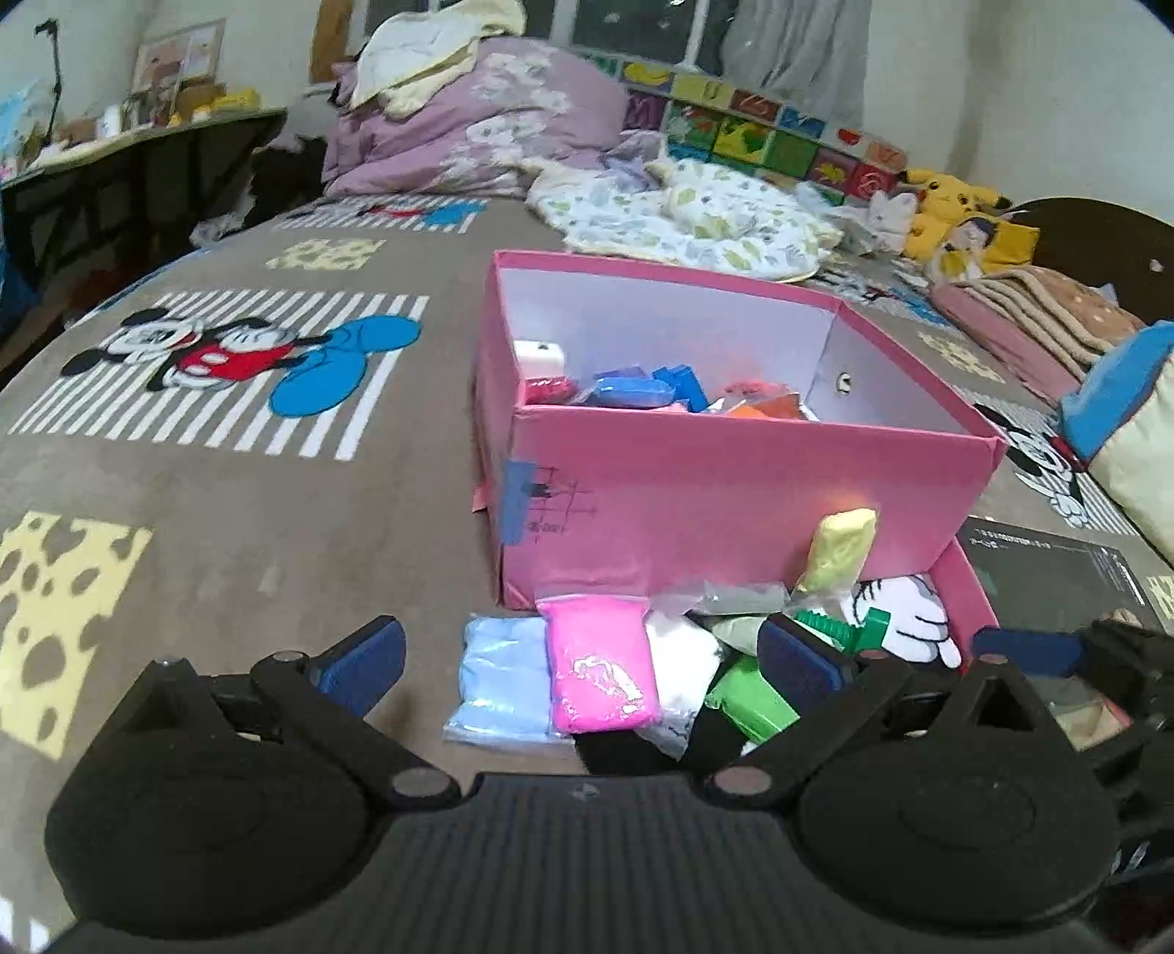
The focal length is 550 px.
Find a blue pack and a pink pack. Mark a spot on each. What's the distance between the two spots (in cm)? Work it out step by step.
Blue pack: pixel (503, 683), depth ≈ 20.7 cm
Pink pack: pixel (599, 676), depth ≈ 20.7 cm
Offset in the image plane ≈ 3.8 cm
Depth offset = 20.7 - 20.7 = 0.0 cm
Straight-line distance = √(offset in the image plane² + depth offset²) = √(3.8² + 0.0²) = 3.8 cm
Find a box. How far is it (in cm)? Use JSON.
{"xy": [734, 485], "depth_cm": 22.6}
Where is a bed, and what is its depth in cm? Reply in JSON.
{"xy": [221, 514], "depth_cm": 25.9}
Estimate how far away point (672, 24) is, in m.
1.23
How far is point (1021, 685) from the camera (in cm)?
7.3
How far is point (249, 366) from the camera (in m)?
0.38
